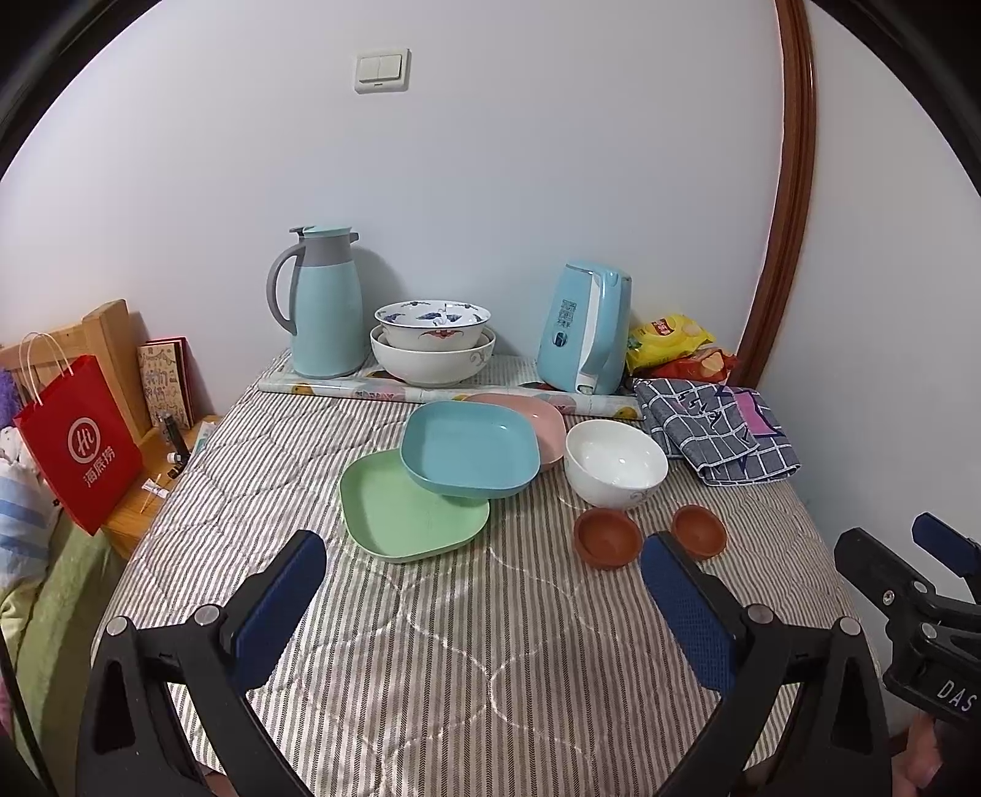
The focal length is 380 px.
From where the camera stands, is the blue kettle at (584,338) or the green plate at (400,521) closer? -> The green plate.
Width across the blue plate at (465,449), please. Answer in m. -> ~0.143 meters.
